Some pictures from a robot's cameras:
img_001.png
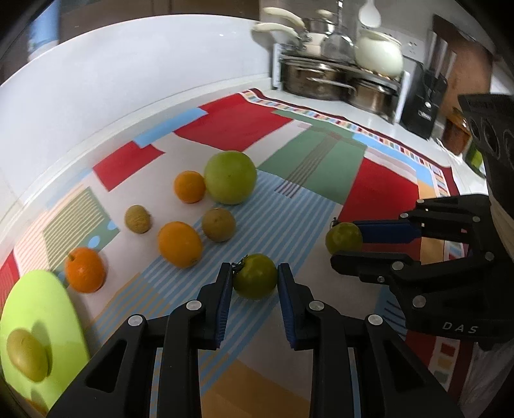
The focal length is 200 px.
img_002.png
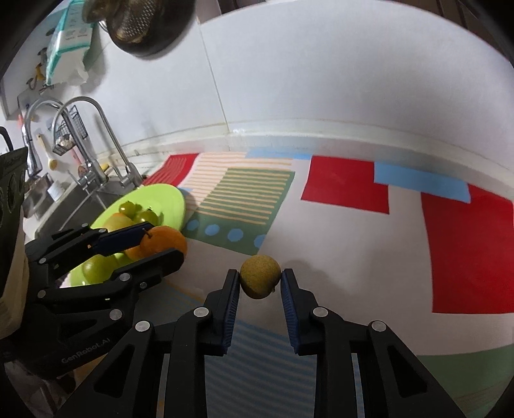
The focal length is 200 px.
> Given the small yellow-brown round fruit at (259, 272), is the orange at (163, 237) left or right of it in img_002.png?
Left.
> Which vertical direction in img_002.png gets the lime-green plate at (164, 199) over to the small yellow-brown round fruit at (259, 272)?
Down.
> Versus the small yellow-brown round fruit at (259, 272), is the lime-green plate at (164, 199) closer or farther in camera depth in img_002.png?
Farther.
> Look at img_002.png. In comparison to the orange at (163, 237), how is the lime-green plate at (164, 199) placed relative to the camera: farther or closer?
Farther.
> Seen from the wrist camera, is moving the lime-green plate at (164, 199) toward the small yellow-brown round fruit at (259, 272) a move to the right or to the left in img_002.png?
Right.
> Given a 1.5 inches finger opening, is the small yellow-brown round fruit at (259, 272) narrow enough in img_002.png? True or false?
True.
